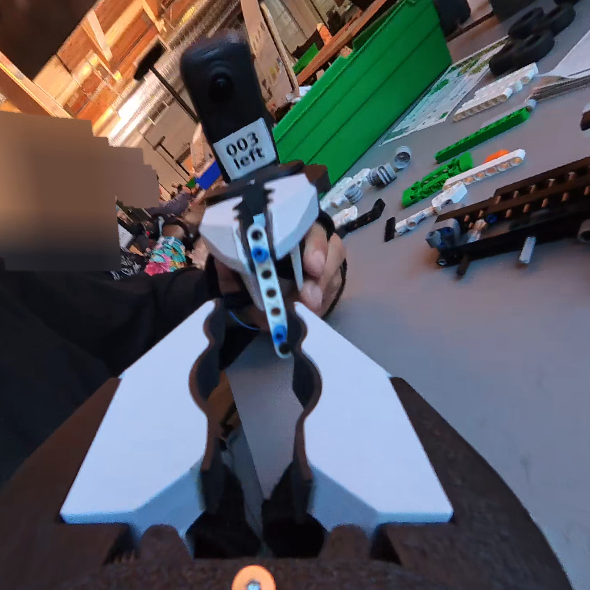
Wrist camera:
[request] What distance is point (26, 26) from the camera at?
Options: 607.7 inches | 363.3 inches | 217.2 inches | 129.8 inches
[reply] 129.8 inches
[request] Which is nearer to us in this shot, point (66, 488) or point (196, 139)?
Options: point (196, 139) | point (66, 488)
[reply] point (66, 488)
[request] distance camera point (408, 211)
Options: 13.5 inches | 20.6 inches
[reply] 13.5 inches
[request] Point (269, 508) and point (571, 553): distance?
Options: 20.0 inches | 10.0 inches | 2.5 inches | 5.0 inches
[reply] 5.0 inches
